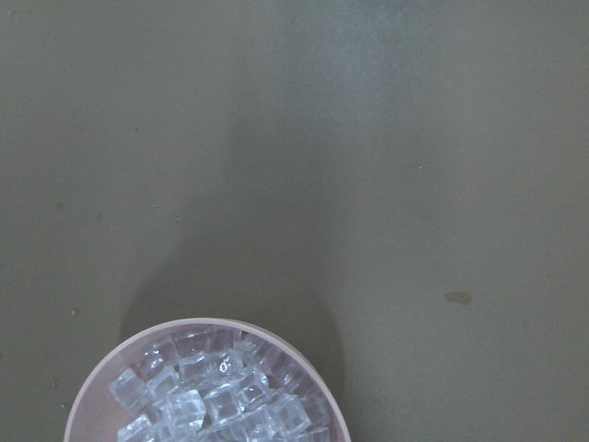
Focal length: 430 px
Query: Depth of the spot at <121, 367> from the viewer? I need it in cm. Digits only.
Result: 31.9
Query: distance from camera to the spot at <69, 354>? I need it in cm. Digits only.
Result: 39.5
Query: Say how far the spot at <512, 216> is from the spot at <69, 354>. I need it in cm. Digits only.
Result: 41.5
